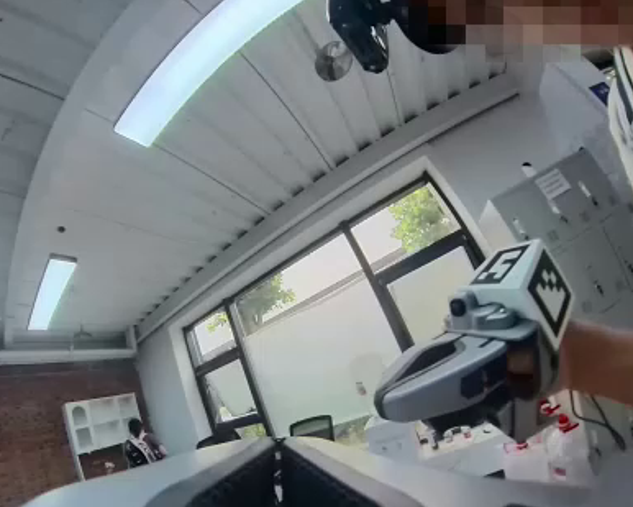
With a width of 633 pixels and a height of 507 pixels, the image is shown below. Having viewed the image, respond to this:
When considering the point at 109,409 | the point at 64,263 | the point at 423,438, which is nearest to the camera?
the point at 64,263

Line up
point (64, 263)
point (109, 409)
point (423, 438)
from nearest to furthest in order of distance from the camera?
point (64, 263), point (423, 438), point (109, 409)

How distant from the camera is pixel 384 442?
4.590 feet

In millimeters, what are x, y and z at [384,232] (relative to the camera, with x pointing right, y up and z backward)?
(674, 221, -2511)

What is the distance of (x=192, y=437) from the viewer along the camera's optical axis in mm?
2308

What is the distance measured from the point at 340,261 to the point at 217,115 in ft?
5.67

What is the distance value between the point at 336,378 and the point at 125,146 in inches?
101.41

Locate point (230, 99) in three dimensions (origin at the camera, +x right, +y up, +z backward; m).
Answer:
(-0.475, 0.952, -1.382)

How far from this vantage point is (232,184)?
194.3 cm

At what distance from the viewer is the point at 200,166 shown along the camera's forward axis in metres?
1.66

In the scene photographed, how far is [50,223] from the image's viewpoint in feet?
3.96

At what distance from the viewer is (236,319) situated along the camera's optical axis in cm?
285.5

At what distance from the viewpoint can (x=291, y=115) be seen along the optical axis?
5.516ft

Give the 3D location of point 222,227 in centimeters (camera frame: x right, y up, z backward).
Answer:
(-89.4, 27.8, -230.7)

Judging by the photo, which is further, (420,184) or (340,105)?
(420,184)

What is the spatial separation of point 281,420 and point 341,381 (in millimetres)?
880

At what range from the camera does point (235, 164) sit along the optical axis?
1810 mm

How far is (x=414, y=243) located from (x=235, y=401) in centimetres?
274.4

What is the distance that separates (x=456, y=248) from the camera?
219.5cm

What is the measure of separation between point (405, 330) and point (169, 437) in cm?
340.3

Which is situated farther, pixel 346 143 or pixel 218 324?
pixel 218 324

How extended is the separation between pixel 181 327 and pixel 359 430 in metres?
2.74
